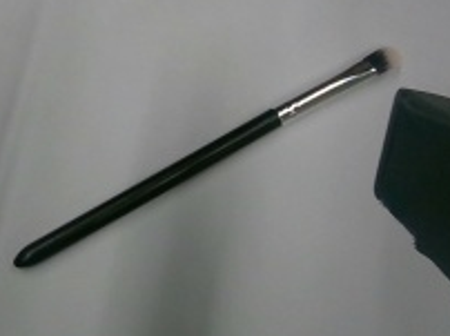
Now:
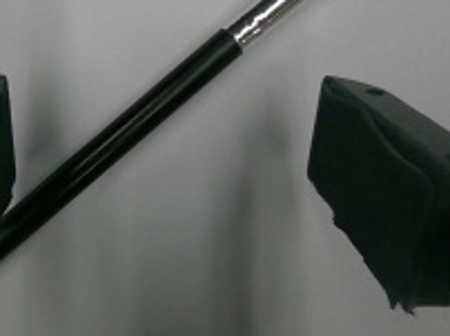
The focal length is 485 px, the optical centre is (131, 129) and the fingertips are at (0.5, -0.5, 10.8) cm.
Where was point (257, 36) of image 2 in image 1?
[293, 116]
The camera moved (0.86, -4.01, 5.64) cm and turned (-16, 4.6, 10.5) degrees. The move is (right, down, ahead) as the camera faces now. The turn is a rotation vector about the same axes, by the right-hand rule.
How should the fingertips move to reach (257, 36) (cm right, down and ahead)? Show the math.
Same point in image 1: (293, 116)
Lens distortion: small
Corrected for the turn = (293, 116) rotated by (16, -4.6, -10.5) degrees = (241, -49)
Shift in y = -49 − 36 = -85 px
Pixels from centre = -49 − 129 = -178 px
Depth = (focal length × move down − pixels from centre × move ahead) ÷ shift = (485 × (-4.01) − (-178) × 5.64) ÷ (-85) = (-1944.85 − (-1003.92)) ÷ (-85) = -940.93 ÷ (-85) = 11.1 cm
Right of the camera = (x − centre x) × depth ÷ focal length = (257 − 131) × 11.1 ÷ 485 = 2.9 cm
Down from the camera = (y − centre y) × depth ÷ focal length = (36 − 129) × 11.1 ÷ 485 = -2.1 cm
From the fingertips = (right, down, depth) − fingertips = (2.9, -2.1, 11.1) − (0.5, -0.5, 10.8) = (2.4, -1.6, 0.3) cm
Between the fingers? maybe
